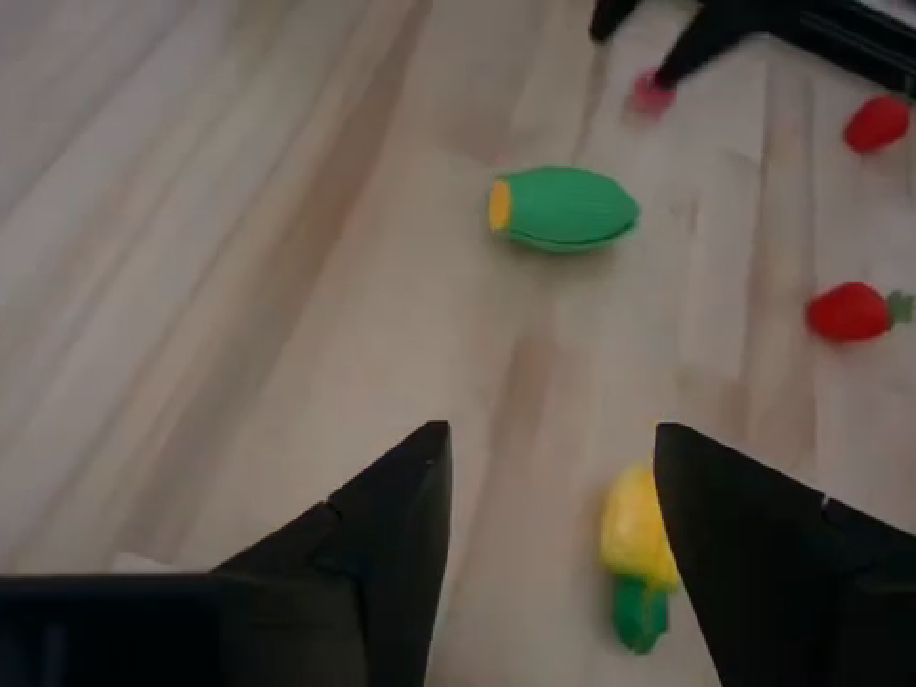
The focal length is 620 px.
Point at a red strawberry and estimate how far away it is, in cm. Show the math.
Pixel: (878, 126)
Opposite edges: (867, 102), (888, 144)
Span in pixels = √((888 − 867)² + (144 − 102)²) = 47 px
Real span ≈ 3.8 cm
Distance from the camera = focal length × real span ÷ span in pixels = 620 × 3.8 ÷ 47 = 50.1 cm
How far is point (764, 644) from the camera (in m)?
0.072
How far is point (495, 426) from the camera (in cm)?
31.4
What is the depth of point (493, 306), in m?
0.344
